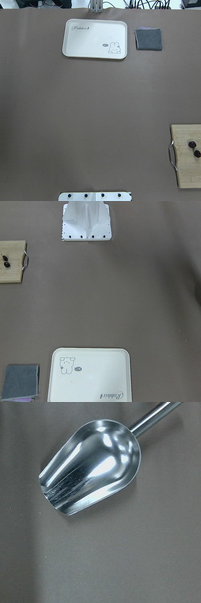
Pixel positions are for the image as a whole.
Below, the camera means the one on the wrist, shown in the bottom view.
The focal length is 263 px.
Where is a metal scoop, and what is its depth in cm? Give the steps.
Location: (89, 466)
Edge pixels: (96, 420), (139, 463)
Size in pixels = sqrt((139 - 96)**2 + (463 - 420)**2) = 61 px
Actual size ~ 7.9 cm
Distance = focal length * actual size / size in pixels = 263 * 7.9 / 61 = 34.1 cm
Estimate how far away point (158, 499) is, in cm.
38.1
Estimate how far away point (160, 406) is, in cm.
34.0
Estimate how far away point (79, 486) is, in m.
0.363
